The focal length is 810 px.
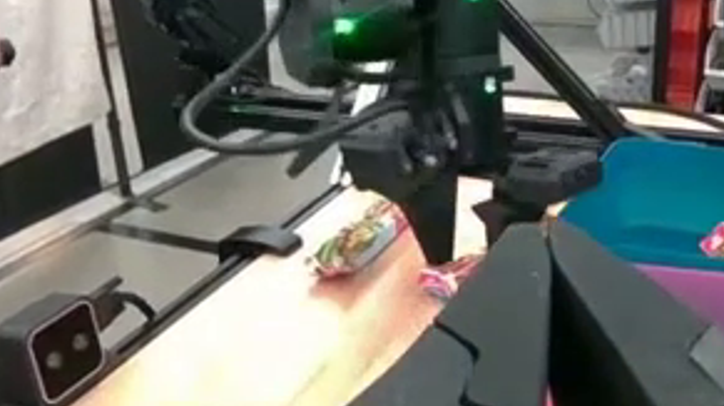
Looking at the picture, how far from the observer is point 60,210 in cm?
261.1

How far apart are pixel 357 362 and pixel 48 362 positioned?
16.0cm

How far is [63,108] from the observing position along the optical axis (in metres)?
2.521

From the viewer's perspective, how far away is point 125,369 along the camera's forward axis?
486 mm

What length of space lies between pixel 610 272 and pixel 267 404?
1.259 feet

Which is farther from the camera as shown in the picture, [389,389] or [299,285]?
[299,285]

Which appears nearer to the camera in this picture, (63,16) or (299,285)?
(299,285)

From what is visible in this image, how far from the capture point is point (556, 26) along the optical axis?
3587 millimetres

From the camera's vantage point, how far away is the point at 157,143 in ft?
9.524

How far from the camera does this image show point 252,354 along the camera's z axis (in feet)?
1.615

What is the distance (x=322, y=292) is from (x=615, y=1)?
7.843 feet

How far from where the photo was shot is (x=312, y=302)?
54.0cm

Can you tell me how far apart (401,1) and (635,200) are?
0.254 meters

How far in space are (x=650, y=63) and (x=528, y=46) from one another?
7.008 ft

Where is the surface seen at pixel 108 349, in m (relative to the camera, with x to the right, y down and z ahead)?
(-0.144, 0.083, 0.499)

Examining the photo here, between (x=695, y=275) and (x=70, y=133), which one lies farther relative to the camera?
(x=70, y=133)

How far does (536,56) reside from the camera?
71.5cm

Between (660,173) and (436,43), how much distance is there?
218mm

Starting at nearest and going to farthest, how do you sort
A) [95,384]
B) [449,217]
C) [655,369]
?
[655,369], [95,384], [449,217]

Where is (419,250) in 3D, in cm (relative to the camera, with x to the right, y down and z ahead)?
(4.3, 3.4, 59.5)

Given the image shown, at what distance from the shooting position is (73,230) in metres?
2.569

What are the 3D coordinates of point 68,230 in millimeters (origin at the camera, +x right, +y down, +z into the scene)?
(-871, 73, 2564)

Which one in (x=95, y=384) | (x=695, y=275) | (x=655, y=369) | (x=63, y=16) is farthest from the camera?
(x=63, y=16)
